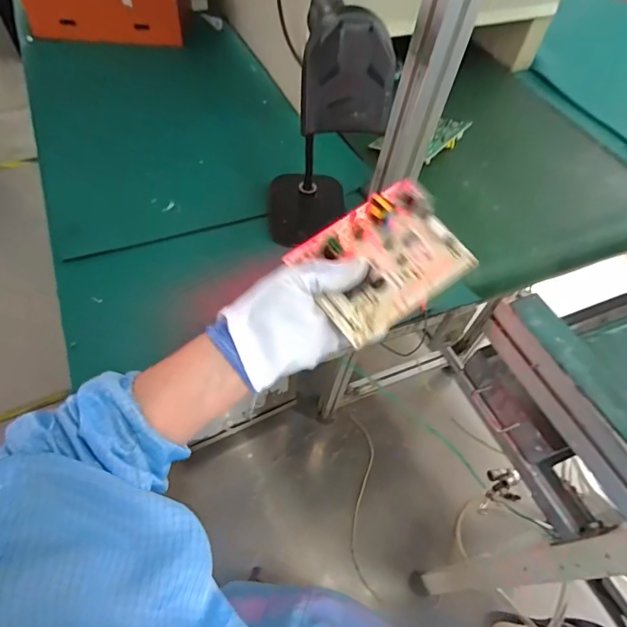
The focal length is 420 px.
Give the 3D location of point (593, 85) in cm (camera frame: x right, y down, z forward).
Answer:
(49.8, -40.2, 83.1)

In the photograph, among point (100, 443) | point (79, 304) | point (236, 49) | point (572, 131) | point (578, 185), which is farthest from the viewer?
point (236, 49)

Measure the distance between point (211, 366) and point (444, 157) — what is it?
1.792 ft

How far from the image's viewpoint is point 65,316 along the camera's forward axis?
43.6cm

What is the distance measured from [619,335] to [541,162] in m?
0.346

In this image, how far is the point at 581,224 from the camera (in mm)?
639

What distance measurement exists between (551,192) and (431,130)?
281 millimetres

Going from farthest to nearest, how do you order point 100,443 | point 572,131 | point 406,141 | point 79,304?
point 572,131, point 406,141, point 79,304, point 100,443

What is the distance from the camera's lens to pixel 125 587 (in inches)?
8.65

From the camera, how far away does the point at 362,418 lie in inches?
48.72

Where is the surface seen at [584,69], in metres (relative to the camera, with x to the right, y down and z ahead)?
(0.495, -0.444, 0.858)

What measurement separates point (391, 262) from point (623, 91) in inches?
28.66

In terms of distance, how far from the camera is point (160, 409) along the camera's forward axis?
0.313 m

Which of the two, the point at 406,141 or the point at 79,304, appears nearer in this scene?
the point at 79,304

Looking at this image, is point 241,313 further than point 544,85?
No

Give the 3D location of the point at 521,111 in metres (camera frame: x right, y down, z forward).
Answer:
(0.361, -0.349, 0.802)

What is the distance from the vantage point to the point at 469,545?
100.2 centimetres

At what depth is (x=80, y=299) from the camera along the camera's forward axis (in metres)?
0.448

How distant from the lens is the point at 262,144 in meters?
0.673

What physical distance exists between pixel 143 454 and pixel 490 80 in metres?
0.900

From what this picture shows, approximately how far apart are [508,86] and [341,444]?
2.905ft

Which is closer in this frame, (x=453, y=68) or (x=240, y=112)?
(x=453, y=68)

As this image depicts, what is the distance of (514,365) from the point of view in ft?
1.641
